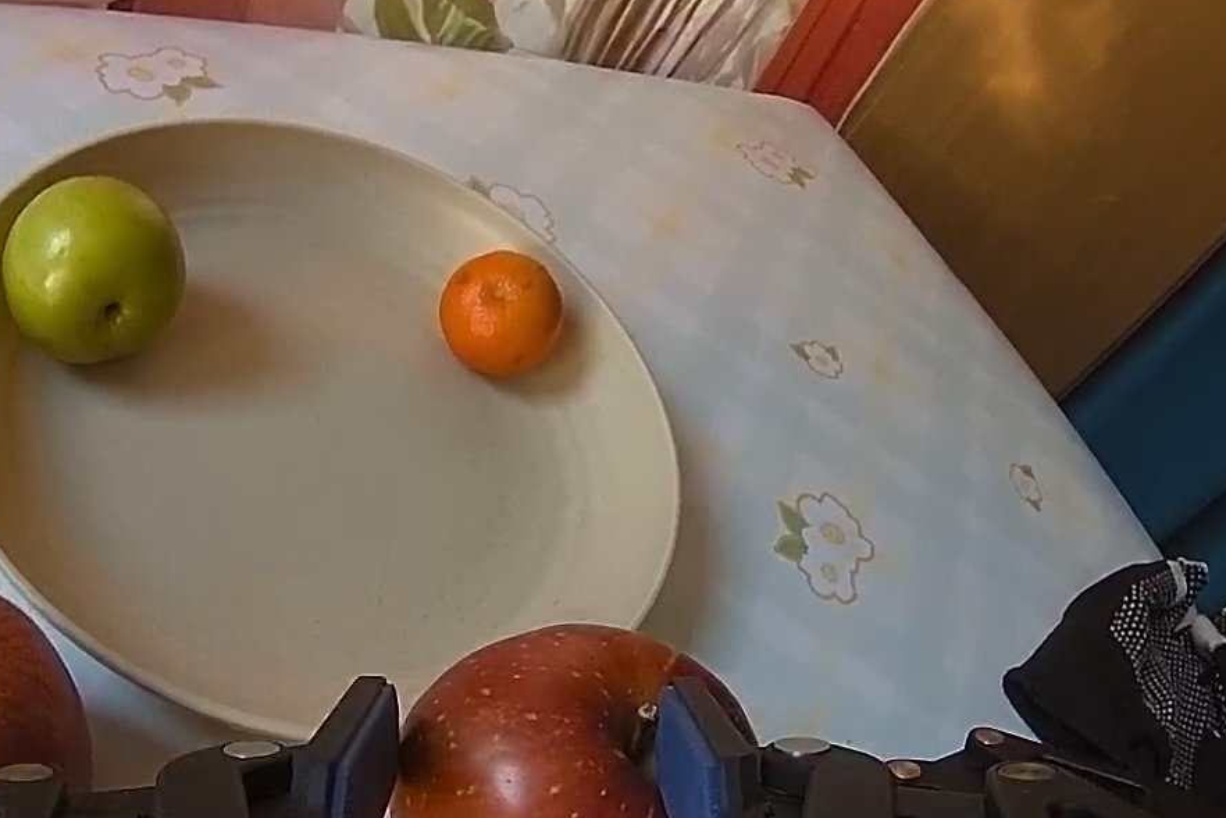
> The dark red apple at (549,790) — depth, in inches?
5.6 inches.
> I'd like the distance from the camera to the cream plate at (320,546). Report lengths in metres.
0.248 metres.
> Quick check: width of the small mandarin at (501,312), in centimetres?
3.6 centimetres.
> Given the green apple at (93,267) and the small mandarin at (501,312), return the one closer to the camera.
The green apple.
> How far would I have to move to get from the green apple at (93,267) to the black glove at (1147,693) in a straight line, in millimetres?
374 millimetres.
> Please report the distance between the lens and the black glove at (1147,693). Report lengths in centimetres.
33.0 centimetres.
